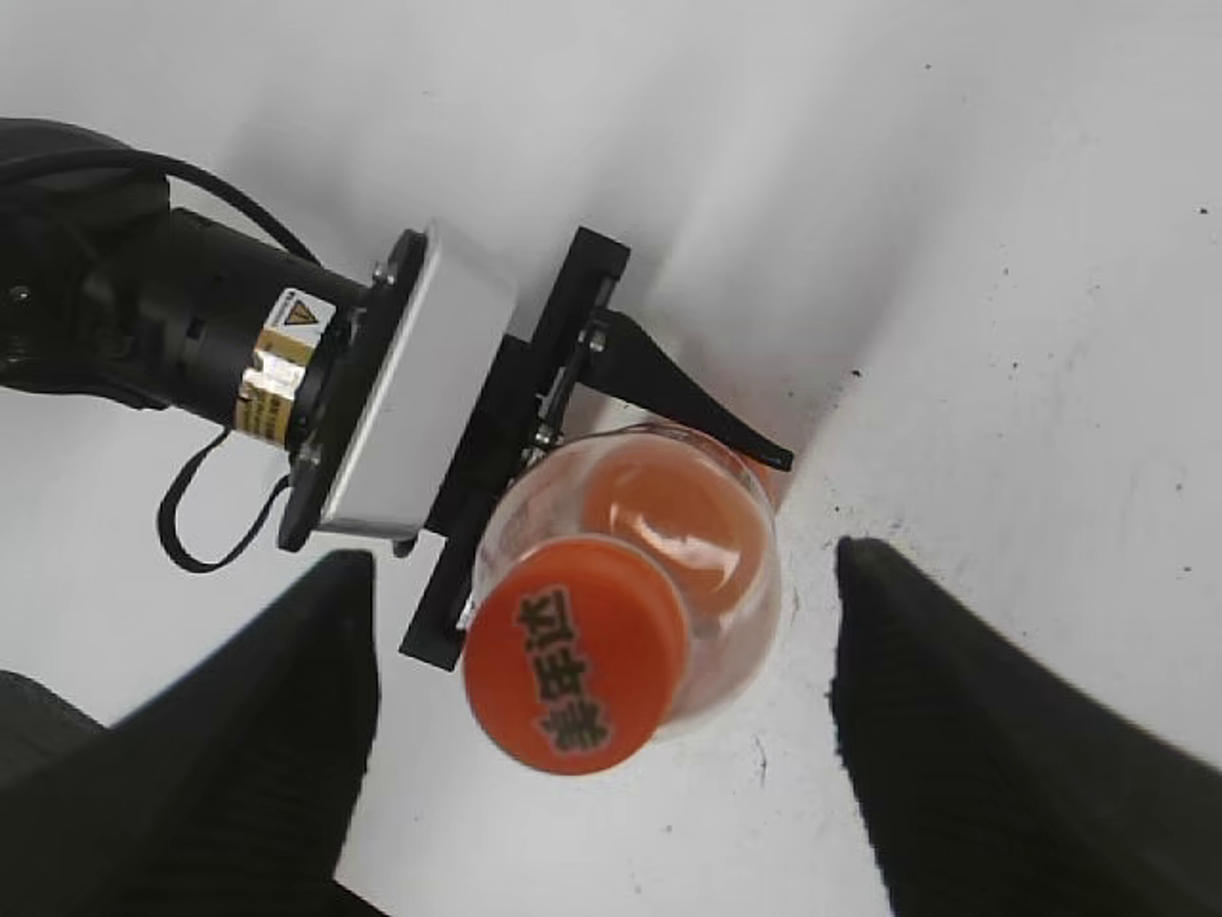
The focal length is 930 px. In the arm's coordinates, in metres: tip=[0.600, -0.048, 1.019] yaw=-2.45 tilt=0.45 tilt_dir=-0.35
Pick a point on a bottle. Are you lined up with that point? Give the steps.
Bottle: at (625, 577)
Going straight down, the gripper lands at: (616, 607)
Gap right in the image ≈ 0.000 m
Gap up in the image ≈ 0.003 m
Image right, in the arm's axes = (cos(yaw), sin(yaw)) = (cos(-2.45), sin(-2.45)) = (-0.770, -0.638)
Image up, in the arm's axes = (-sin(yaw), cos(yaw)) = (0.638, -0.770)
Move = gap right × image right + gap up × image up = 0.000 × (-0.770, -0.638) + 0.003 × (0.638, -0.770) = (0.002, -0.002) m
Target = tip + move = (0.600, -0.048) + (0.002, -0.002) = (0.602, -0.050) m
Length of the move = √(0.002² + (-0.002)²) = 0.003 m
Lined up (within 0.02 m)? 0.003 < 0.02, so yes
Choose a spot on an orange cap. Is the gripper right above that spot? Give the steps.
Orange cap: at (575, 663)
Going straight down, the gripper lands at: (616, 607)
Gap right in the image ≈ -0.006 m
Gap up in the image ≈ -0.008 m
Image right, in the arm's axes = (cos(yaw), sin(yaw)) = (cos(-2.45), sin(-2.45)) = (-0.770, -0.638)
Image up, in the arm's axes = (-sin(yaw), cos(yaw)) = (0.638, -0.770)
Move = gap right × image right + gap up × image up = -0.006 × (-0.770, -0.638) + (-0.008) × (0.638, -0.770) = (0.000, 0.010) m
Target = tip + move = (0.600, -0.048) + (0.000, 0.010) = (0.600, -0.038) m
Length of the move = √(0.000² + 0.010²) = 0.010 m
Lined up (within 0.02 m)? 0.010 < 0.02, so yes
